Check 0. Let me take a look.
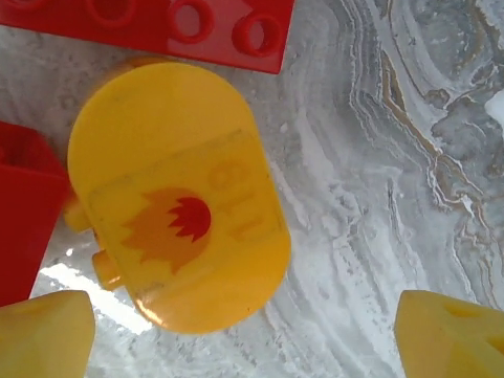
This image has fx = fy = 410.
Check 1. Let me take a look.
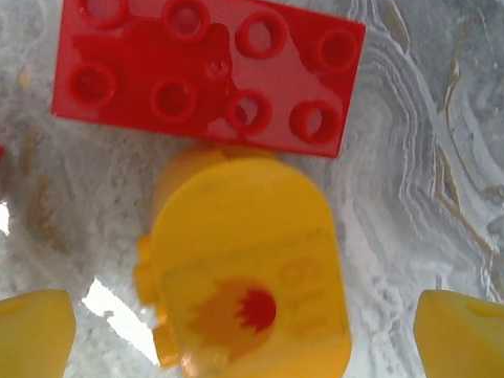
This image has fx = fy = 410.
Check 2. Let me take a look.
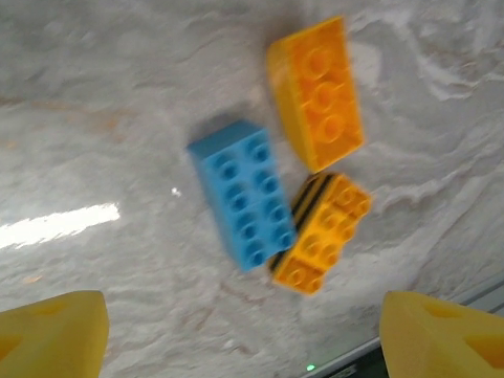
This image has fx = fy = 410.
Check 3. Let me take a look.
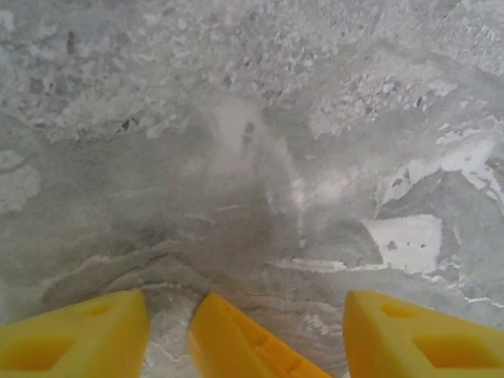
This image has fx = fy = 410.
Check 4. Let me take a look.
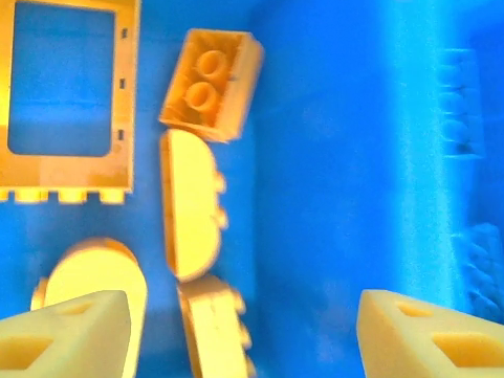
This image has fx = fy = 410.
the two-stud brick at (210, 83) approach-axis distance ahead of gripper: 12 centimetres
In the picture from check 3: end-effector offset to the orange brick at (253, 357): Right: 0 centimetres, down: 0 centimetres and back: 1 centimetre
